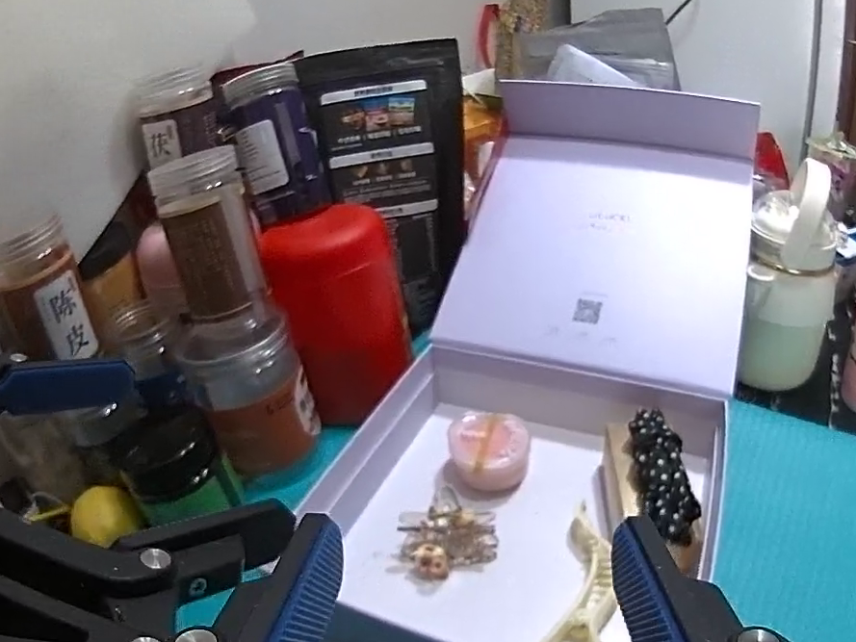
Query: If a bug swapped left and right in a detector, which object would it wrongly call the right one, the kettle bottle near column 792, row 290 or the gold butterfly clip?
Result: the gold butterfly clip
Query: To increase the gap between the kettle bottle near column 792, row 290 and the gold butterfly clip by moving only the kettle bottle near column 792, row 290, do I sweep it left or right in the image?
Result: right
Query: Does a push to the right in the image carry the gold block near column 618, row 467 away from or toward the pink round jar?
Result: away from
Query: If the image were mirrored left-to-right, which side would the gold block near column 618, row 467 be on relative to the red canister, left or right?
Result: left
